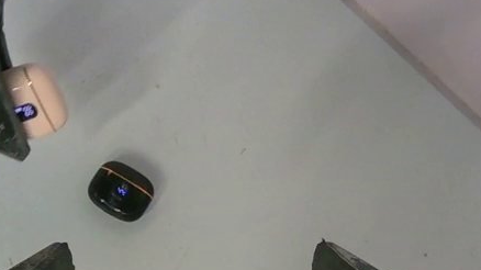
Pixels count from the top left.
[request] Find the true width of the cream-white earbud at (36, 94). In mm, please.
[reply] Approx. 32 millimetres
[request] How long is the cream-white earbud at (36, 94), as best you can tell, in mm?
[reply] Approx. 50 millimetres
